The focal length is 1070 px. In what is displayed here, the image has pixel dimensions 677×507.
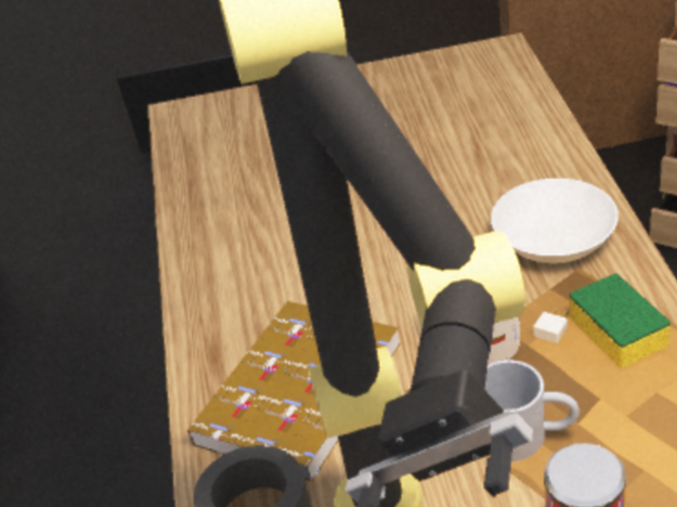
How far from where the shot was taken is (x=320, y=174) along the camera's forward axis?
78.9cm

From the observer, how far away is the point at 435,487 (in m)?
1.095

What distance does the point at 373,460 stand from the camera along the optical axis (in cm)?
98.6

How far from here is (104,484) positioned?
2028 millimetres

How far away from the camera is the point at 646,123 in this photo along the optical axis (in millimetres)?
2604

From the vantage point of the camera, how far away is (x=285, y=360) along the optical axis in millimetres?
1240

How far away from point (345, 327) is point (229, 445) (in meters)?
0.341

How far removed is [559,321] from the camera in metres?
1.233

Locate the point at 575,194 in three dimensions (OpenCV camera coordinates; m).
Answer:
(0.312, -0.078, 1.398)

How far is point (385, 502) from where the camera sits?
102.9 centimetres

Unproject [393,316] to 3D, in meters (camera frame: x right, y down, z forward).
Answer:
(0.067, 0.077, 1.310)

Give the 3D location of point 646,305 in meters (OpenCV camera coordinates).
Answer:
(0.353, 0.059, 1.201)

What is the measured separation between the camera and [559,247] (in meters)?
1.359
